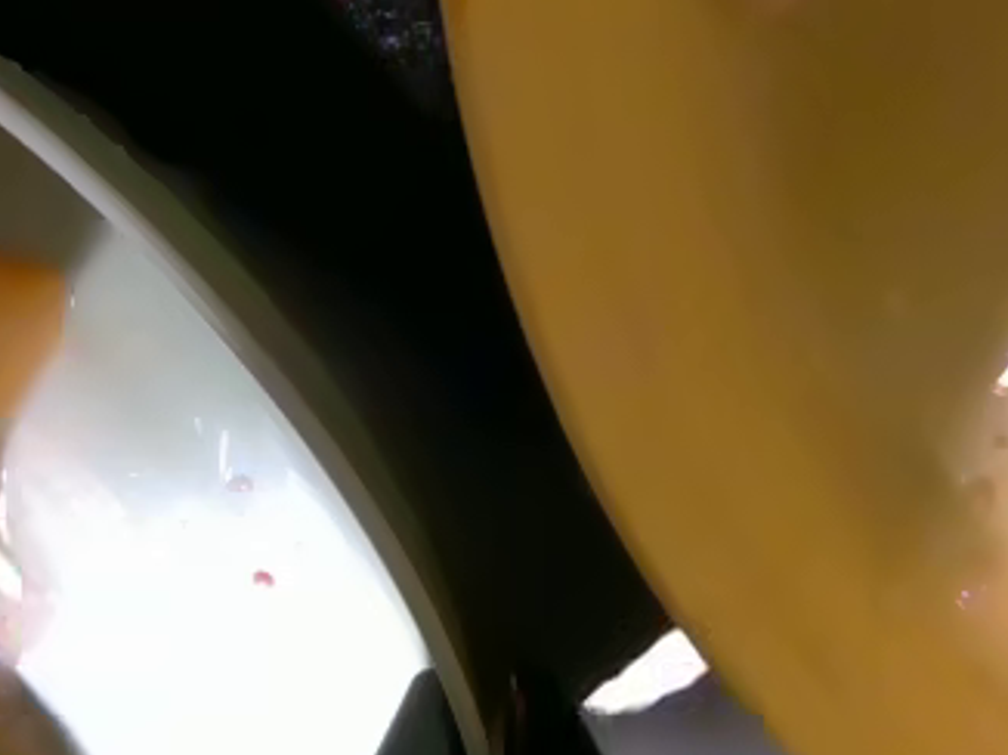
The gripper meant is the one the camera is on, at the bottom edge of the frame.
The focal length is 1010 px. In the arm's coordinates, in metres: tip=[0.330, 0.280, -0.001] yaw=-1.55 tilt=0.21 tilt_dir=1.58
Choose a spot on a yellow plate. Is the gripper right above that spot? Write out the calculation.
Yellow plate: pixel (963, 289)
Where the gripper would land: (465, 711)
Offset right in the image ≈ 0.037 m
Offset up in the image ≈ 0.047 m
Image right, in the arm's axes = (cos(yaw), sin(yaw)) = (cos(-1.55), sin(-1.55)) = (0.021, -1.000)
Image up, in the arm's axes = (-sin(yaw), cos(yaw)) = (1.000, 0.021)
Move = offset right × image right + offset up × image up = 0.037 × (0.021, -1.000) + 0.047 × (1.000, 0.021) = (0.048, -0.036) m
New position = tip + move = (0.330, 0.280) + (0.048, -0.036) = (0.378, 0.244) m
Distance to move = √(0.048² + (-0.036)²) = 0.060 m
Lined up (within 0.02 m)? 0.060 ≥ 0.02, so no
